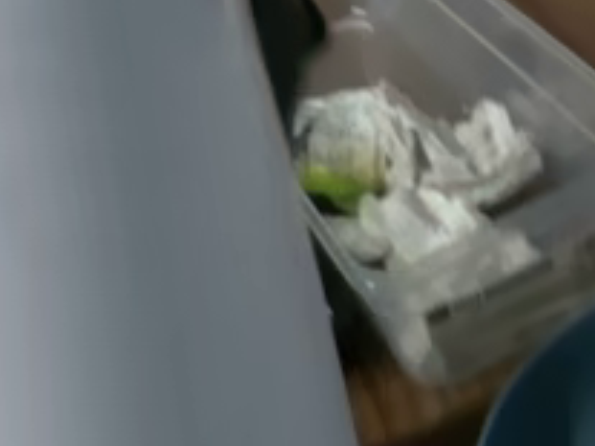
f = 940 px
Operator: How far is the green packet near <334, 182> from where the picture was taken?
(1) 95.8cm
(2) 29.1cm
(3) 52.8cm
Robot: (3) 52.8cm
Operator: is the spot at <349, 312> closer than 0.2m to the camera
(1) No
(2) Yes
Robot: (1) No
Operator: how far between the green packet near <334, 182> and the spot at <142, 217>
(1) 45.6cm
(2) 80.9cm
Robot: (1) 45.6cm
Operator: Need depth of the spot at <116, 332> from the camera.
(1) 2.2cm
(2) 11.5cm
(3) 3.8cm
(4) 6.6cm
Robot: (4) 6.6cm
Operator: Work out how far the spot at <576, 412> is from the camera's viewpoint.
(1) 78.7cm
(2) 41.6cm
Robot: (2) 41.6cm
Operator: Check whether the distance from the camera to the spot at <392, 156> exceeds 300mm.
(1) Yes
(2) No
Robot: (1) Yes
